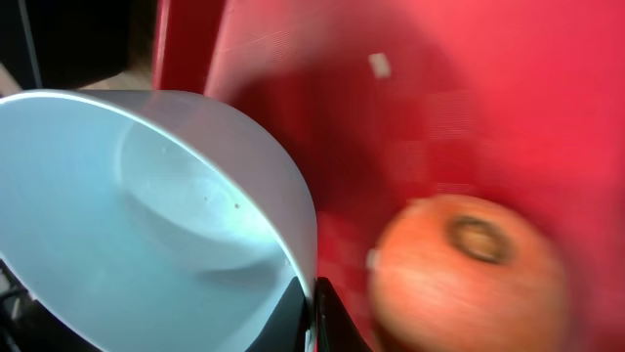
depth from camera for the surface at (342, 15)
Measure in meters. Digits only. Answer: 0.087
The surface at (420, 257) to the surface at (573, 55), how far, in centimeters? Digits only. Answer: 5.1
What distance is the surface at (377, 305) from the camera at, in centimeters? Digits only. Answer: 7.7
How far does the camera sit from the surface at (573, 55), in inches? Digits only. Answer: 2.4
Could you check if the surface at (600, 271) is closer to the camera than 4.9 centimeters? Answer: No.
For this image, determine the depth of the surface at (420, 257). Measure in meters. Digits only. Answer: 0.069
